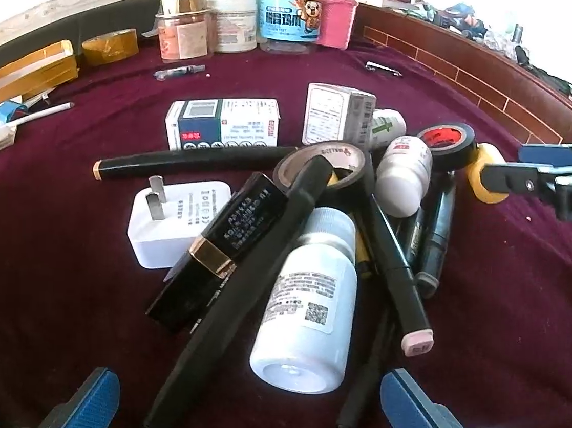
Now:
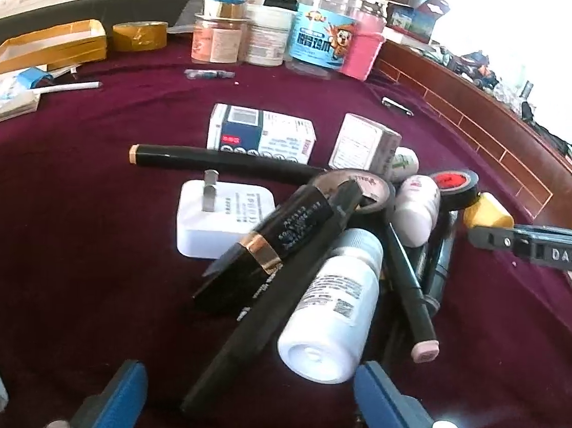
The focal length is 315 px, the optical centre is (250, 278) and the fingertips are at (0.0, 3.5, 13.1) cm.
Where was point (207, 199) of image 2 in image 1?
[154, 207]
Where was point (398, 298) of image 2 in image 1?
[383, 282]
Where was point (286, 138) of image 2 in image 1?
[248, 123]
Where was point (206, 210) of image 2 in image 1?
[157, 219]
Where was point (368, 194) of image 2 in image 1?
[345, 165]
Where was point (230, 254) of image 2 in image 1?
[181, 262]
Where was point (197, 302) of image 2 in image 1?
[154, 318]
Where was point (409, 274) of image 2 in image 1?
[396, 252]
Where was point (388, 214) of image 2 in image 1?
[369, 184]
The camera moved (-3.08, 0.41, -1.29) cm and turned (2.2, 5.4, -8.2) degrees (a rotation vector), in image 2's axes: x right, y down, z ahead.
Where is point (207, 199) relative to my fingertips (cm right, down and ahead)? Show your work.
In image 1: (154, 207)
Lens distortion: small
Corrected for the turn = (154, 207) rotated by (-2.2, -5.4, 8.2) degrees = (132, 202)
Shift in x = 132 - 207 = -75 px
Pixels from centre = 132 - 250 = -118 px
Depth = (focal length * move right - pixels from centre * move ahead) / shift = (315 * (-3.08) - (-118) * (-1.29)) / (-75) = (-970.2 - 152.22) / (-75) = -1122.42 / (-75) = 15.0 cm
Right of the camera = (x - centre x) * depth / focal length = (207 - 250) * 15.0 / 315 = -2.0 cm
Down from the camera = (y - centre y) * depth / focal length = (199 - 278) * 15.0 / 315 = -3.8 cm
From the fingertips = (right, down, depth) - fingertips = (-2.0, -3.8, 15.0) - (0.0, 3.5, 13.1) = (-2.0, -7.3, 1.9) cm
Between the fingers? no
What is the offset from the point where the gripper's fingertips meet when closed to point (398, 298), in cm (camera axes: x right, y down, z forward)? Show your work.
In image 1: (383, 282)
Lens distortion: too large to triangulate
Estimated depth ≈ 15.2 cm
Right of the camera ≈ 7.8 cm
Down from the camera ≈ 1.1 cm
From the fingertips = (right, down, depth) - fingertips = (7.8, 1.1, 15.2) - (0.0, 3.5, 13.1) = (7.8, -2.4, 2.1) cm
Between the fingers? no
